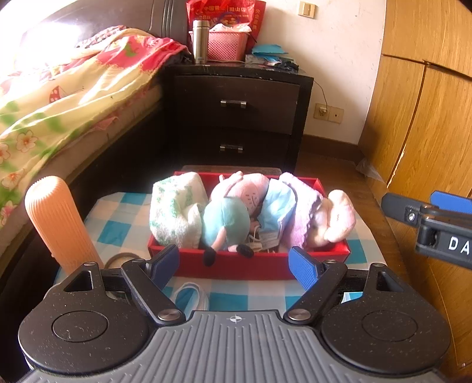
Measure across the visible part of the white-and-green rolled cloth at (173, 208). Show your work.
Actual size ≈ 7.6 cm
Edges: (150, 205), (202, 212)
Apparent size = sqrt((202 - 150)^2 + (212 - 205)^2) = 52 px
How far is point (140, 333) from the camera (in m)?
0.049
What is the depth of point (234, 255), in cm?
27.1
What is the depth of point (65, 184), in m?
0.180
